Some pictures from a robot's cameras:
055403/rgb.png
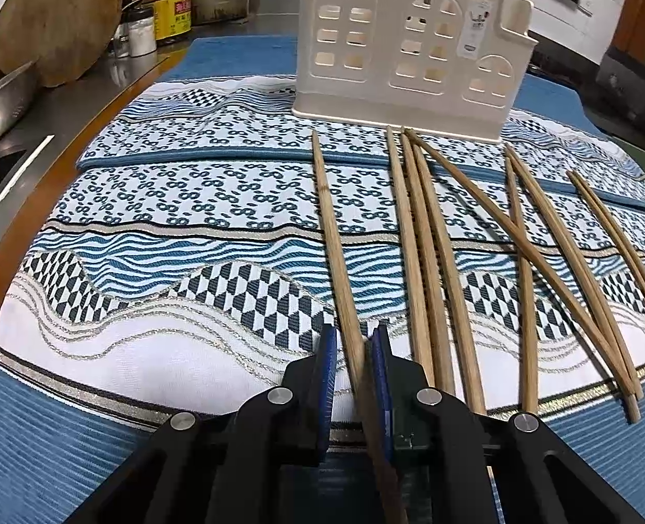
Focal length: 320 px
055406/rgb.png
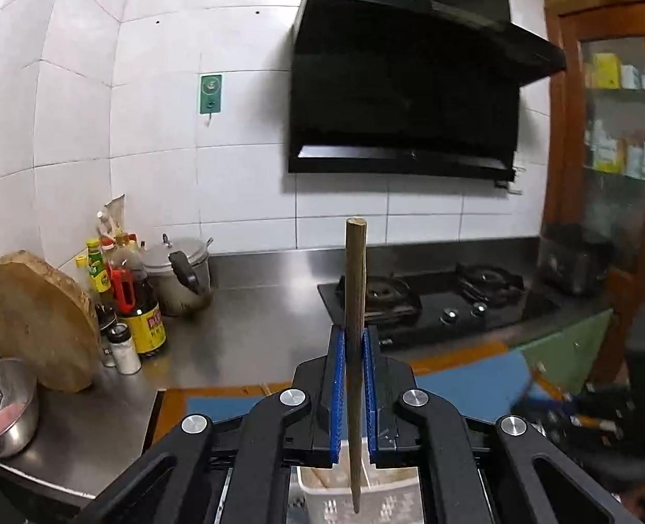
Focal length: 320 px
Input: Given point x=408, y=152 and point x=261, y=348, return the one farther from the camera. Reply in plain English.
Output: Point x=408, y=152 is farther.
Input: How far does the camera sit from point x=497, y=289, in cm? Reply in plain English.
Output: 97.3 cm.
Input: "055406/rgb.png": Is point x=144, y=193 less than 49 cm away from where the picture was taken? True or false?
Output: false
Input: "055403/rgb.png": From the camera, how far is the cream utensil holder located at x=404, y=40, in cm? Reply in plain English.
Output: I'd estimate 18.3 cm.
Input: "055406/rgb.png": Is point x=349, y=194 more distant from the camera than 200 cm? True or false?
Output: false
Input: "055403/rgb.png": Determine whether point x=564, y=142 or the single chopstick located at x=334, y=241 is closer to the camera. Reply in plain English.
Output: Closer: the single chopstick located at x=334, y=241
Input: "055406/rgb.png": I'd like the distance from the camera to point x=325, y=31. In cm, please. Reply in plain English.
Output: Close to 70.8 cm.
